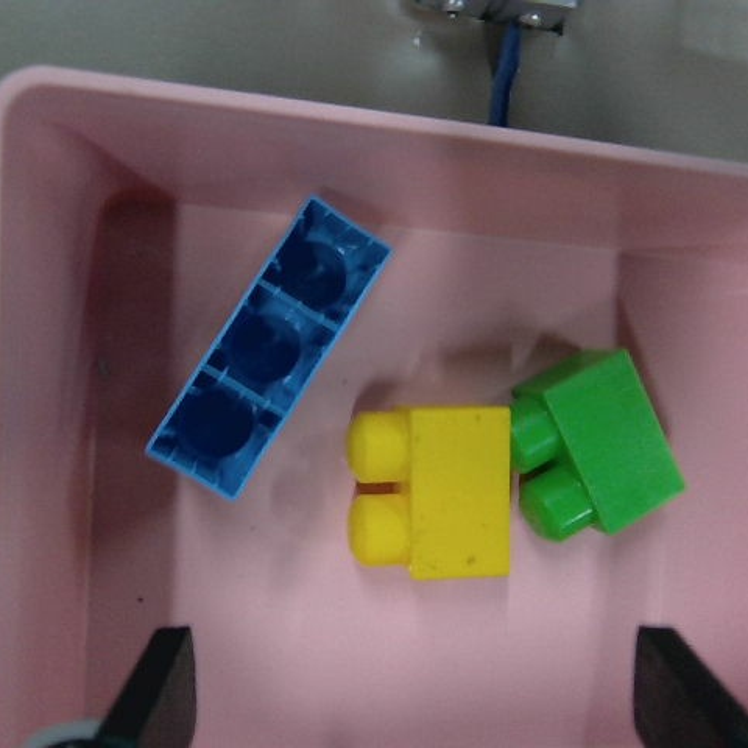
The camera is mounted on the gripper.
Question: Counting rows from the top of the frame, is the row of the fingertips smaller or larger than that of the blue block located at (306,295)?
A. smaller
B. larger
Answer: B

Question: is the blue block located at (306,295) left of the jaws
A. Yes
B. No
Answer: A

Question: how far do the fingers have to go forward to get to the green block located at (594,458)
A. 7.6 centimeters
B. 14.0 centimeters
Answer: B

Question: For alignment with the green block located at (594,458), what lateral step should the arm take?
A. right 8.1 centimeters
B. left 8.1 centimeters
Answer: A

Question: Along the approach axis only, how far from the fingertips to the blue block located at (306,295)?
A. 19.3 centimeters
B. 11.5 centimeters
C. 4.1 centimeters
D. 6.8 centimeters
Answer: B

